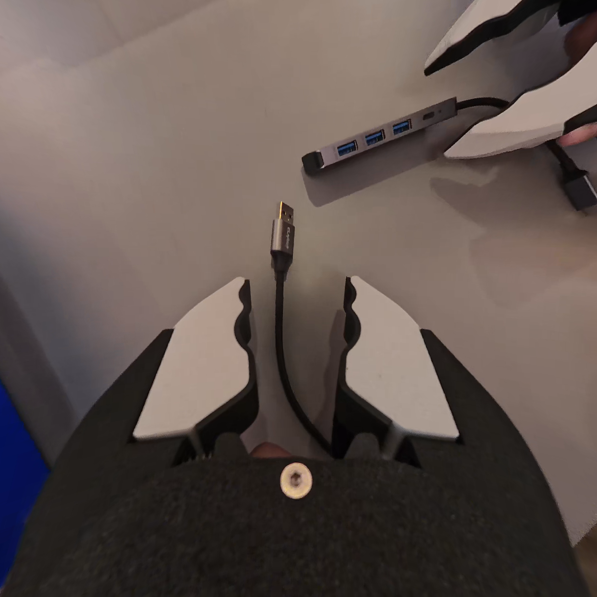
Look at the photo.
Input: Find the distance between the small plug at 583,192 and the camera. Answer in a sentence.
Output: In this image, the depth of the small plug at 583,192 is roughly 18.0 cm.
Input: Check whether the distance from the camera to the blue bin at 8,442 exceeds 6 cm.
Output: yes
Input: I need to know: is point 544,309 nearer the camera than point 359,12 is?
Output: yes
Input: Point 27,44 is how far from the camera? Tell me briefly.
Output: From the lens, point 27,44 is about 19.7 cm away.
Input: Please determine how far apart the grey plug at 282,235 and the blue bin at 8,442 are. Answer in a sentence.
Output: The distance of the grey plug at 282,235 from the blue bin at 8,442 is about 18.2 cm.
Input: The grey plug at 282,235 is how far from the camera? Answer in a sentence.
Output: From the lens, the grey plug at 282,235 is about 16.3 cm away.
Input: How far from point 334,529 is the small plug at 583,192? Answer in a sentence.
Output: Between the small plug at 583,192 and point 334,529, the distance is 26.0 cm.
